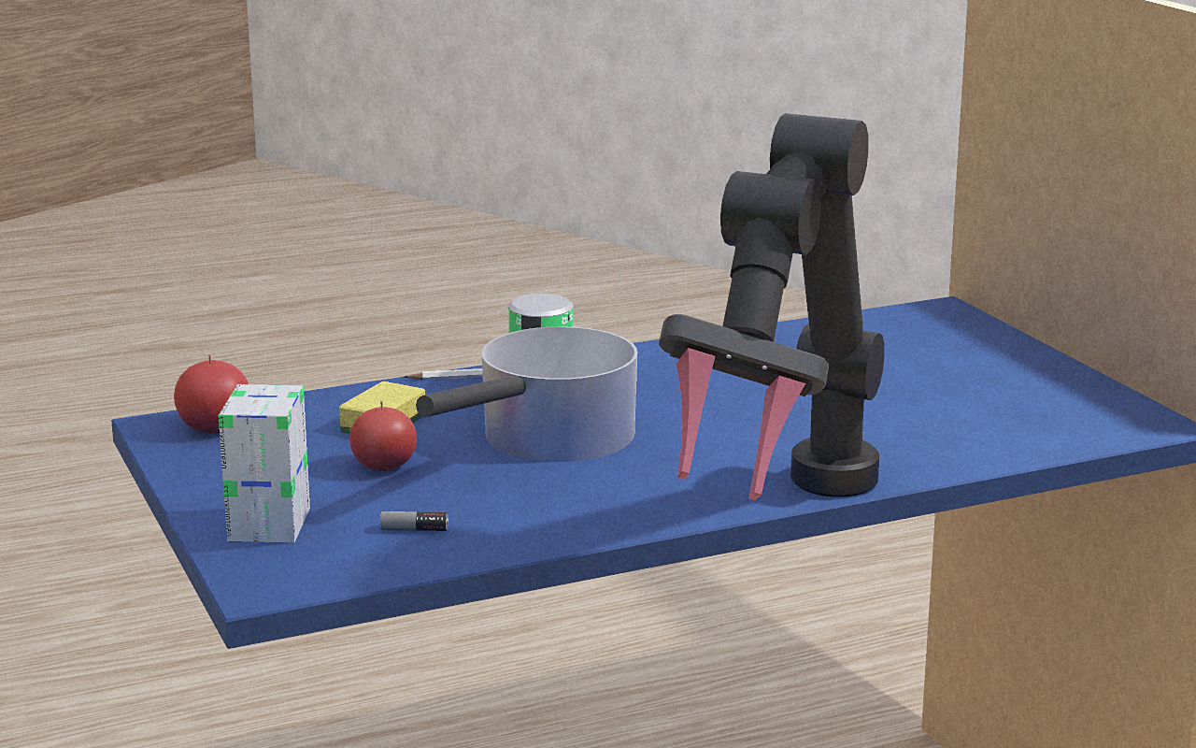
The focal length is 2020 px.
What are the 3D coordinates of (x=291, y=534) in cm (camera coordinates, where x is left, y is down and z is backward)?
(29.8, 15.6, -196.3)

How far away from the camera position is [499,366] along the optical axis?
2.254 meters

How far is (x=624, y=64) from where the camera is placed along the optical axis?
5.032 m

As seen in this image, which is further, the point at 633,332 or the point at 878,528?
the point at 633,332

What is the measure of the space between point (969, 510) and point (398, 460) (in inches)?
37.11

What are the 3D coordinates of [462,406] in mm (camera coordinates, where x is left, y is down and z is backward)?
(136, 32, -2036)

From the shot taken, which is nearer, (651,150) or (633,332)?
(633,332)

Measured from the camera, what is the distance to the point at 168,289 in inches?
191.27

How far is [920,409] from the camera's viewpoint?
7.543ft

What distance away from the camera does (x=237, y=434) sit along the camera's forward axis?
192.9 cm

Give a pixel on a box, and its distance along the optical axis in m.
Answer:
(264, 463), 1.938 m

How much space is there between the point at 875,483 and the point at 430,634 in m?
1.280

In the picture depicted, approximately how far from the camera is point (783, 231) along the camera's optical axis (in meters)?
1.834

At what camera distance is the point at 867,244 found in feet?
15.438

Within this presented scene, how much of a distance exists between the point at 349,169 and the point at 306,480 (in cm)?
386.1

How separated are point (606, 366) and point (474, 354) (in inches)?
85.40

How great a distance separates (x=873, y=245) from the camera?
4.696 meters

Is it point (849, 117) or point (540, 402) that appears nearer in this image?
point (540, 402)
